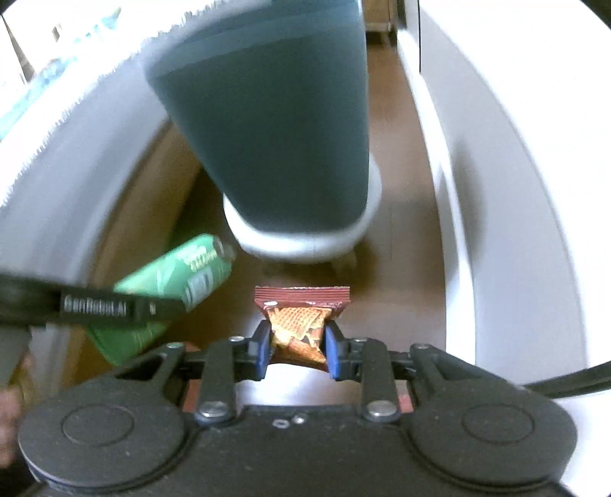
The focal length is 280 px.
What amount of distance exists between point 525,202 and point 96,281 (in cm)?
52.3

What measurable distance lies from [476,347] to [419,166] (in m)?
0.49

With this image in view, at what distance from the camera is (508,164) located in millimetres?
218

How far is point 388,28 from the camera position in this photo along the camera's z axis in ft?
2.93

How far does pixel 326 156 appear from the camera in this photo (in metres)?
0.27

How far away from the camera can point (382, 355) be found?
85mm

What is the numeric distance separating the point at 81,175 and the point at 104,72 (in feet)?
0.58

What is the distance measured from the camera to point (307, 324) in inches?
5.15

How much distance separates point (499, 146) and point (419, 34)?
60.0cm

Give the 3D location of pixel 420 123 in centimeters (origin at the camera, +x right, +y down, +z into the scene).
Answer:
(33.6, -39.1, 69.9)

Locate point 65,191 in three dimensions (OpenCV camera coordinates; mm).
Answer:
(-331, -95, 282)

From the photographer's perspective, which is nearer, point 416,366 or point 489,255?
point 416,366

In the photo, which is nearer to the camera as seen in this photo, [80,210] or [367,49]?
[80,210]

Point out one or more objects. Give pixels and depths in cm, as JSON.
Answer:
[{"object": "white curved wall", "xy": [497, 191], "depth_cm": 25.4}]

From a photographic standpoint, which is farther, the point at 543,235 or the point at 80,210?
the point at 80,210

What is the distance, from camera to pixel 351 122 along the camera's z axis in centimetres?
25.0

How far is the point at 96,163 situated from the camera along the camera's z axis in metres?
0.33

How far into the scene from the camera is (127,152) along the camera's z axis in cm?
39.1
